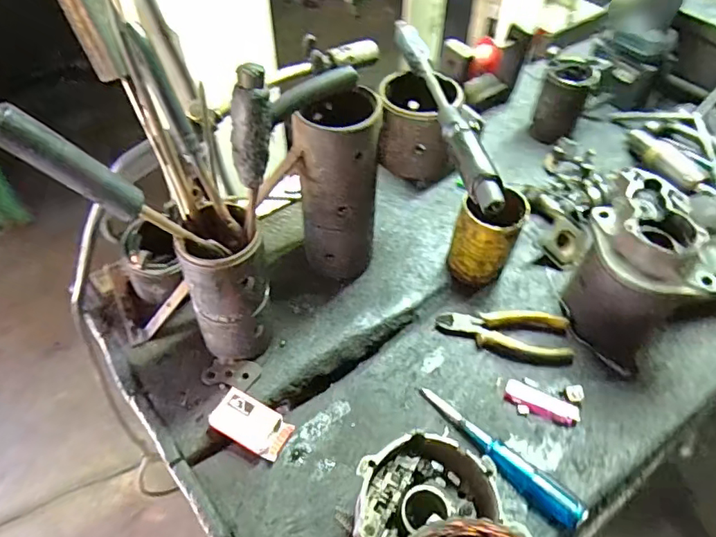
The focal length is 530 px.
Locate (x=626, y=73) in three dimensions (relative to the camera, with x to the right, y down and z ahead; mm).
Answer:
(447, -326, 878)

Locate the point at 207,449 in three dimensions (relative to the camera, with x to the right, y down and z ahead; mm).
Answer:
(-155, 186, 541)

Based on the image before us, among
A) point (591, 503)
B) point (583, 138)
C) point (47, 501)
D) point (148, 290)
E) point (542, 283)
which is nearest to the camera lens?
point (591, 503)

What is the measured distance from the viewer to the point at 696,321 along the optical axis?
2.163 ft

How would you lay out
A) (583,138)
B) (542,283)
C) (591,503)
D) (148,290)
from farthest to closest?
1. (583,138)
2. (542,283)
3. (148,290)
4. (591,503)

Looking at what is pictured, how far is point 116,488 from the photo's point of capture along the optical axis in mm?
1325

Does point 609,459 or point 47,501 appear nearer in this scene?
point 609,459

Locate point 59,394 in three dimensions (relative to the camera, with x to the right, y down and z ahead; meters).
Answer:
(-0.835, 0.353, 1.472)

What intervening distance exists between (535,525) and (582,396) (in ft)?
0.482

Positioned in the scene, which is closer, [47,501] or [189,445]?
[189,445]

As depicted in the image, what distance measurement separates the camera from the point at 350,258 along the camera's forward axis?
2.131 ft

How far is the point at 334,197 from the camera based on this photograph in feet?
1.877

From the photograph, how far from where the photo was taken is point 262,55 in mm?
761

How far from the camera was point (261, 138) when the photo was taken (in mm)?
437

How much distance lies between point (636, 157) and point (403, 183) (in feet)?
1.227

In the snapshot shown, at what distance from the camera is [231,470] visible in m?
0.530

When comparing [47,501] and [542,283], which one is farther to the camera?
[47,501]

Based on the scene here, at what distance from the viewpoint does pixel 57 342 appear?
1.516m

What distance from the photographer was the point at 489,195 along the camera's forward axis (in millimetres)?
446

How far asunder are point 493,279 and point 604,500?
27.3 centimetres

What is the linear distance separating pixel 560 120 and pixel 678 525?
3.205 ft

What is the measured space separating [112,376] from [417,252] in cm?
40.0

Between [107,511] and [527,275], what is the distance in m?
1.188
